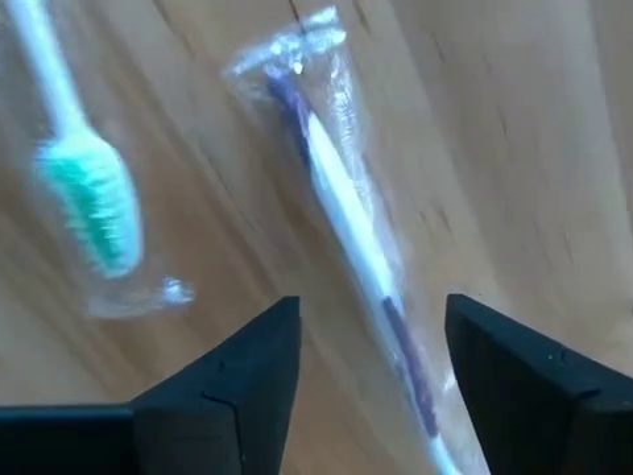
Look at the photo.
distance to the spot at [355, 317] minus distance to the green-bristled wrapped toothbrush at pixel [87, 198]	3.0 centimetres
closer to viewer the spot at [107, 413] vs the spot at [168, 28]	The spot at [107, 413]
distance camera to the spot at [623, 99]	10.6 centimetres
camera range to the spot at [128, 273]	11.0 centimetres
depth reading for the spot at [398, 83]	9.8 centimetres
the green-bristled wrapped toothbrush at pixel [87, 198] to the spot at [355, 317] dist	7.5 centimetres
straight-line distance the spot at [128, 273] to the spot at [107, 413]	8.1 centimetres
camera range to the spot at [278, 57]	9.4 centimetres
